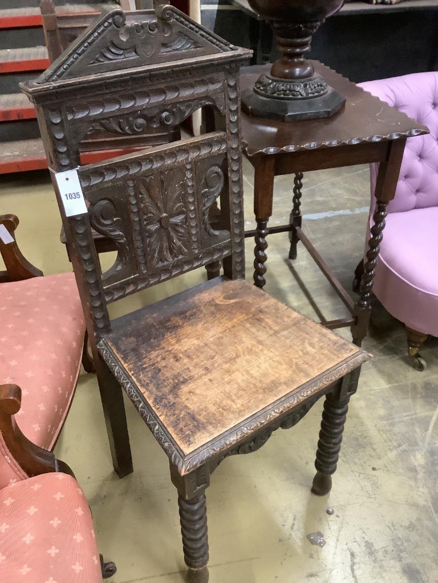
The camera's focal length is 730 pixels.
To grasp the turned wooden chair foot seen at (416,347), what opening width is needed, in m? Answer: 0.04 metres wide.
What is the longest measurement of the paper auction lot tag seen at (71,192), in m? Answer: 0.08 metres.
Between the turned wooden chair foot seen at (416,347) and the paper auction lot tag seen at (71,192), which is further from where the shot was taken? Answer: Probably the turned wooden chair foot.
